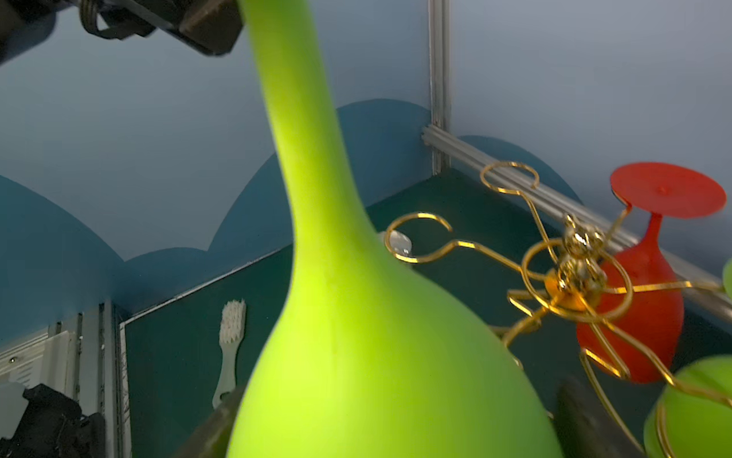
Of the point at [61, 103] and the point at [49, 350], the lower depth value goes to the point at [61, 103].
Measured point to point, the point at [680, 125] and the point at [102, 45] are 31 inches apart.
distance from the point at [61, 103] to the point at [159, 268] is roughly 12 inches
